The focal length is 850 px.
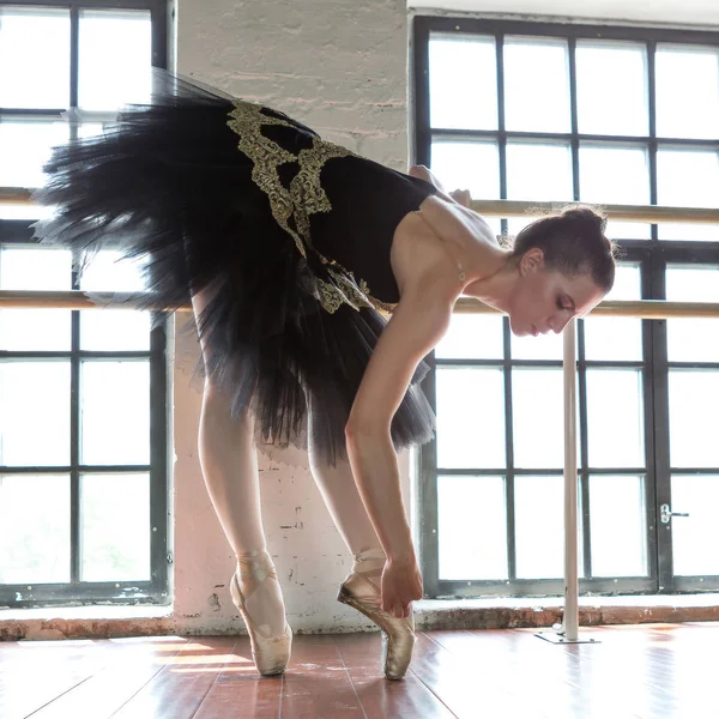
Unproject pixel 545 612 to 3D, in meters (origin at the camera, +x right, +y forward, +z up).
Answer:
(0.47, 2.13, -0.64)

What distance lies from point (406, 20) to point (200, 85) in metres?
0.91

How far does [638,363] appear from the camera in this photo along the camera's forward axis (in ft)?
8.63

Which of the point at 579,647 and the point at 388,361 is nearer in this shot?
the point at 388,361

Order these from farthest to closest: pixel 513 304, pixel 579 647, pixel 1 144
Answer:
pixel 1 144, pixel 579 647, pixel 513 304

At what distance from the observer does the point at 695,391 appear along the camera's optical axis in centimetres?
268

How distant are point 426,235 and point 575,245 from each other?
0.80 feet

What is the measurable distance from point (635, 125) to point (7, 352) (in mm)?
2073

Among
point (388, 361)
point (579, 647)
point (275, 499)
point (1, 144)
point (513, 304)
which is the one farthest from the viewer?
point (1, 144)

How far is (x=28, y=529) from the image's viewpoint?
2412 millimetres

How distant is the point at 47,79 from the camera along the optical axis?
254 centimetres

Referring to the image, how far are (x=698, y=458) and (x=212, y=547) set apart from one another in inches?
60.4

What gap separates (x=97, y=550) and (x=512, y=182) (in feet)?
5.48

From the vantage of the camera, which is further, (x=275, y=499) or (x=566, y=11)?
(x=566, y=11)

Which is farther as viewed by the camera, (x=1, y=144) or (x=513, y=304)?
(x=1, y=144)

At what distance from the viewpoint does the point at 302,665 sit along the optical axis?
164cm

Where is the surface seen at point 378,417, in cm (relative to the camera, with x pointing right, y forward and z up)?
(3, 117, -8)

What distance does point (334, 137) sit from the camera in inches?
89.1

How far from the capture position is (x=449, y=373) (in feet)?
8.53

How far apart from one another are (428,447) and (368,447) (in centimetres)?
138

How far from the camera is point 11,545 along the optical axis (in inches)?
95.2

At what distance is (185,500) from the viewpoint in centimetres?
210

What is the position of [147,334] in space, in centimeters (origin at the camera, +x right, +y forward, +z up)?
(-62, 249, 7)
